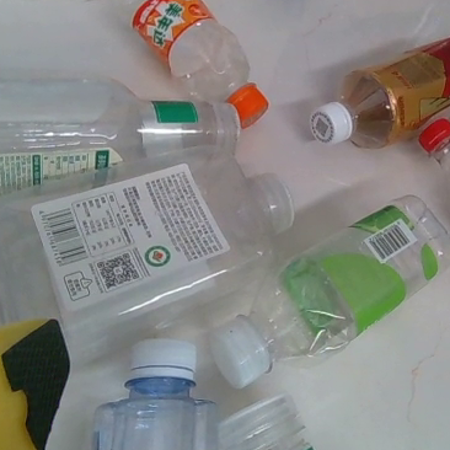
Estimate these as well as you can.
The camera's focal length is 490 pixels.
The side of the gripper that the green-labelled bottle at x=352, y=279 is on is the right.
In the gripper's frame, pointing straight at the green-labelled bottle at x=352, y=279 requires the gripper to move down.
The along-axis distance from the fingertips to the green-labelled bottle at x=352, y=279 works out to 0.143 metres.
